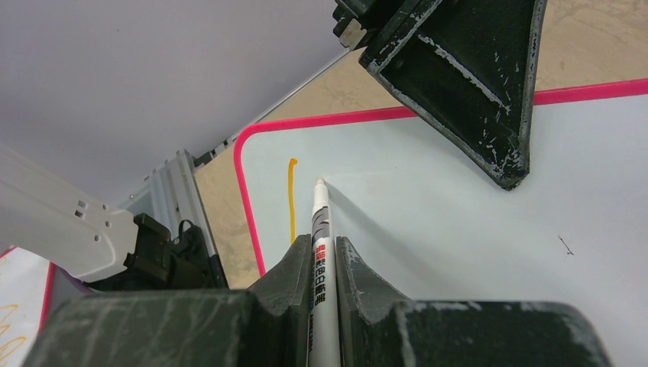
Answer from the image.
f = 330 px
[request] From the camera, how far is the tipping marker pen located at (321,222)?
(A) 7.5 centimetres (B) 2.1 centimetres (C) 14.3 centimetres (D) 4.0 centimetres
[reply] (C)
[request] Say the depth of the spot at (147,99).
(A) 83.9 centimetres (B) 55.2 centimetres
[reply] (B)
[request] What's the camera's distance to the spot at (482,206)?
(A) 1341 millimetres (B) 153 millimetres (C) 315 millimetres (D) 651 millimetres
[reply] (B)
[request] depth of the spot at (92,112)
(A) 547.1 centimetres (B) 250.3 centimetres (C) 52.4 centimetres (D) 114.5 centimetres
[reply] (C)
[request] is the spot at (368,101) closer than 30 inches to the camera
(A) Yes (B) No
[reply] (A)
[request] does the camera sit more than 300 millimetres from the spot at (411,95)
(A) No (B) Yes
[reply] (A)
